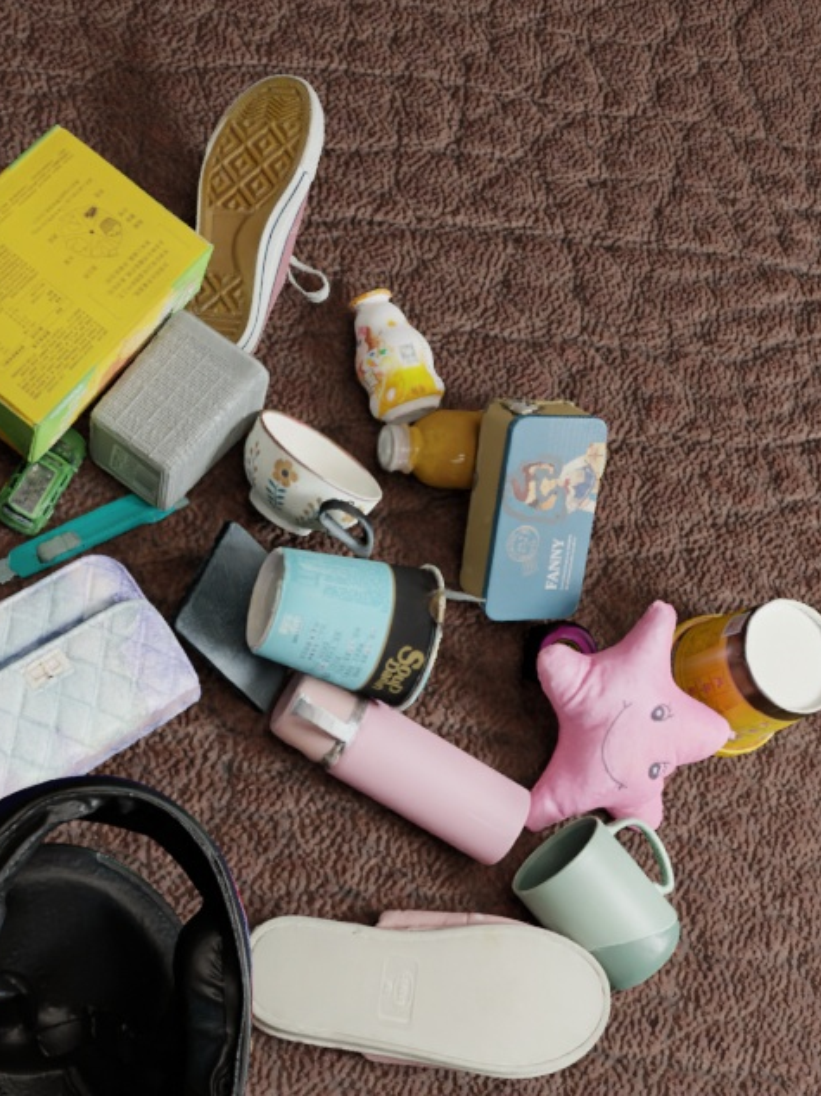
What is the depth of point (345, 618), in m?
1.09
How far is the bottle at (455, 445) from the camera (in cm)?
130.0
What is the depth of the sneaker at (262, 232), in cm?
128.5
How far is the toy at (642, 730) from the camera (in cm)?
123.4
